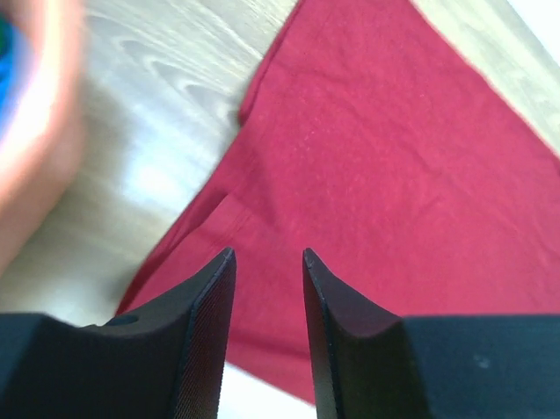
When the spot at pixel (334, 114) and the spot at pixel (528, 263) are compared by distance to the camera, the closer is the spot at pixel (334, 114).
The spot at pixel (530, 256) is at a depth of 16 inches.
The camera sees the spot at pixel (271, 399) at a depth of 11 inches.
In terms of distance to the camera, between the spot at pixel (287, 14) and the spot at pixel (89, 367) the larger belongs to the spot at pixel (287, 14).
